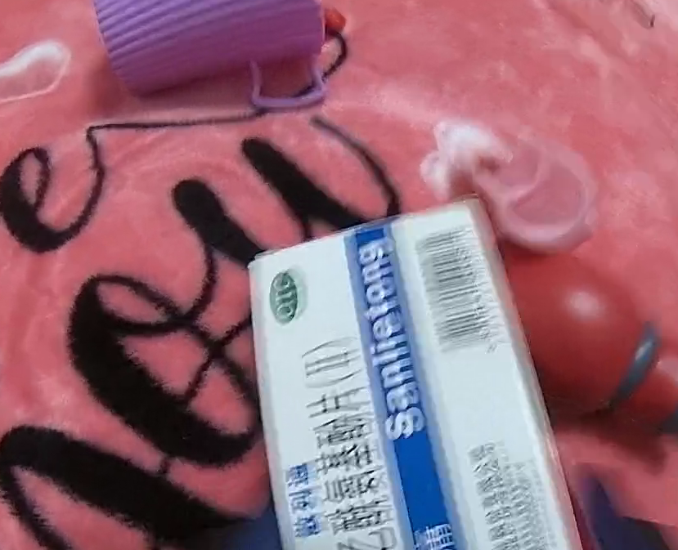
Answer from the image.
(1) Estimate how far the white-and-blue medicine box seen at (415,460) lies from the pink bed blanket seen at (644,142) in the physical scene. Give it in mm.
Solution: 216
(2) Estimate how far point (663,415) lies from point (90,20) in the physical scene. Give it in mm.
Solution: 285
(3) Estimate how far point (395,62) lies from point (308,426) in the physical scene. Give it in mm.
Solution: 168
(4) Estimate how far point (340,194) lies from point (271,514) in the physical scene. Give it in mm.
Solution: 100
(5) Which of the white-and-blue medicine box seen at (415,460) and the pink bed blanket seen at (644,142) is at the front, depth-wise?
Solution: white-and-blue medicine box
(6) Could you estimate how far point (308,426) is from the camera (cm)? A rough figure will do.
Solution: 10
